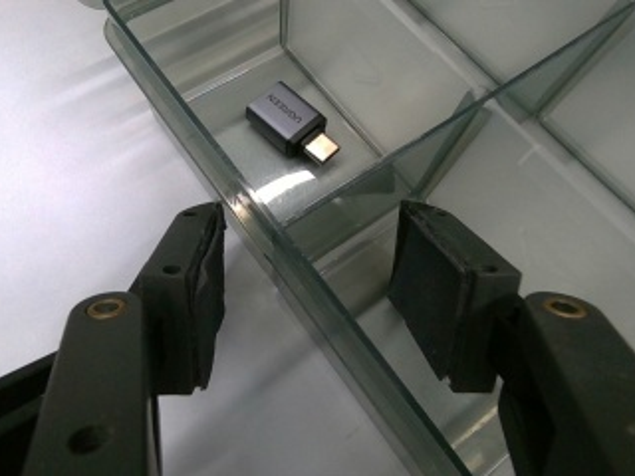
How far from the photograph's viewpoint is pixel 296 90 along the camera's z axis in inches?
5.15

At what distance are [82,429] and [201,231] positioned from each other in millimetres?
43

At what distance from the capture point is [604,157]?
126 mm

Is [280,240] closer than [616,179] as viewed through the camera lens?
Yes

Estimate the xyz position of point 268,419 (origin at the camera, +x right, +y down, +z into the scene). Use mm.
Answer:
(-11, 41, 97)

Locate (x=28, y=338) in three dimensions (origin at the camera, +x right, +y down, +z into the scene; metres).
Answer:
(-0.069, 0.024, 0.097)

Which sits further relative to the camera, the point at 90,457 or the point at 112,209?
the point at 112,209

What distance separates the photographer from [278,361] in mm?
102

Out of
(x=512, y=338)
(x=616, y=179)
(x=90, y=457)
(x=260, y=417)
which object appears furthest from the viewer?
(x=616, y=179)

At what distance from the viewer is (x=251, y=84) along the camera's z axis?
130mm

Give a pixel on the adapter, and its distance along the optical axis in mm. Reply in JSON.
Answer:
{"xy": [290, 121], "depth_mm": 117}

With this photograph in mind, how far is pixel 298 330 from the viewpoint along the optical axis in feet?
0.346

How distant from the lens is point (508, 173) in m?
0.090

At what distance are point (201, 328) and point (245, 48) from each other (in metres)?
0.099

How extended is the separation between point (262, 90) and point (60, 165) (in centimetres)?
6.2

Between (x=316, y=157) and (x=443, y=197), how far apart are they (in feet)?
0.116

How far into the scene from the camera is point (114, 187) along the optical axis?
114mm

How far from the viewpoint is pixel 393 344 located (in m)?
0.106
